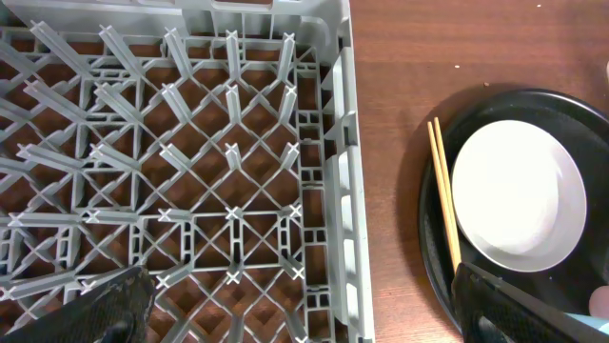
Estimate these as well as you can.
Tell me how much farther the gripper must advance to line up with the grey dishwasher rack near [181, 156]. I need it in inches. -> The grey dishwasher rack near [181, 156] is 8.6 inches ahead.
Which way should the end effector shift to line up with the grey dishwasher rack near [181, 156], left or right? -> I'm going with left.
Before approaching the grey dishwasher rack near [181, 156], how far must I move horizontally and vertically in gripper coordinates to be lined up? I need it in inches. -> The in-plane displacement from the gripper axis to the grey dishwasher rack near [181, 156] amounts to 5.0 inches to the left and 2.1 inches down.
